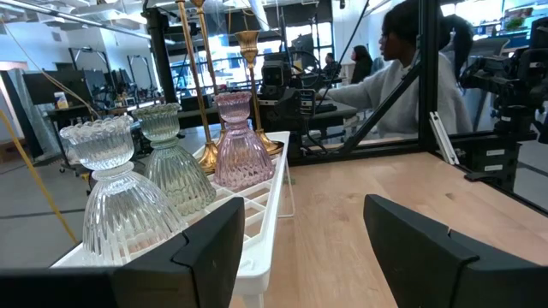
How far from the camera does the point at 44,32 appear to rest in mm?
4421

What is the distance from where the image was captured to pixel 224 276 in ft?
0.26

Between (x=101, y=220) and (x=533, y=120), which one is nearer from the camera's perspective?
(x=101, y=220)

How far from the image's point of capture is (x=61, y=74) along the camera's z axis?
3.77 m

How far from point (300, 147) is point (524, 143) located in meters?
0.63

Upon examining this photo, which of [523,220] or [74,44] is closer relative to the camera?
[523,220]

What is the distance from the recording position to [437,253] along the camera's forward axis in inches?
2.52

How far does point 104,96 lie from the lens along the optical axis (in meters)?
4.42

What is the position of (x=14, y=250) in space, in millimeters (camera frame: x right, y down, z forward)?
(-2125, 757, 2229)

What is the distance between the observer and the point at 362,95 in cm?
115.1

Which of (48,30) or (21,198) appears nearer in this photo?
(21,198)

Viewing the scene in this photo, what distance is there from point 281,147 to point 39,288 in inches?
13.91

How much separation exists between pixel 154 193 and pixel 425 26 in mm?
728

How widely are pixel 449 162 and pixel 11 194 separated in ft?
15.56

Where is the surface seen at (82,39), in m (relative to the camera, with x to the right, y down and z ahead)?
(-3.334, -2.017, 4.721)

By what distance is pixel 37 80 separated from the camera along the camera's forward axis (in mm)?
3667

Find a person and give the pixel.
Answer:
(402,77)

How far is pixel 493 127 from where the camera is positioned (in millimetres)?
784
